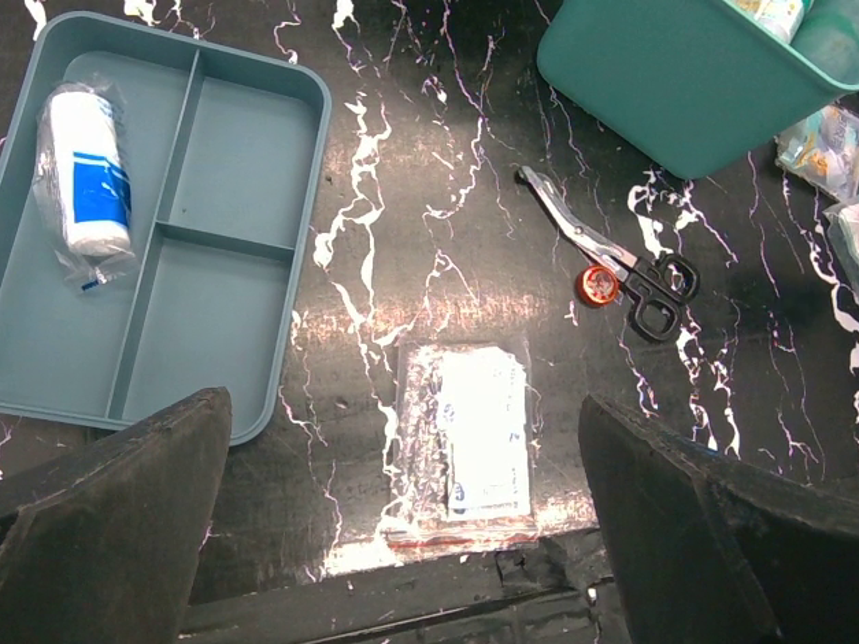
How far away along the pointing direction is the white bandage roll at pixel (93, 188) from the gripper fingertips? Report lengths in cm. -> 16.6
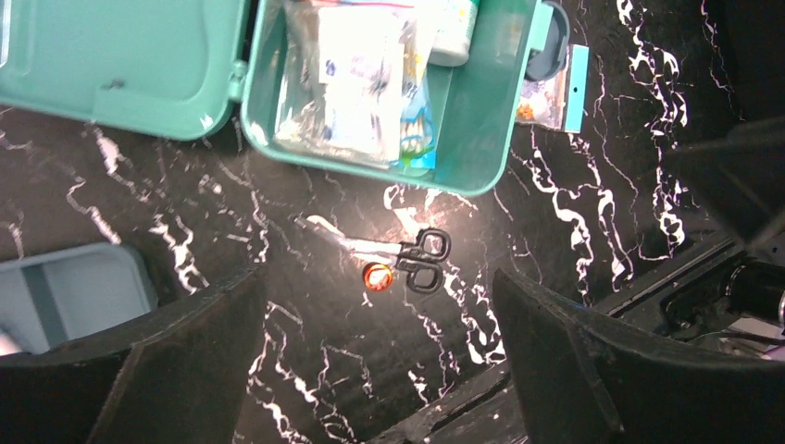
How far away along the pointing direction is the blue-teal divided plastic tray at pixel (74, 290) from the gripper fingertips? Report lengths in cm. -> 8.3
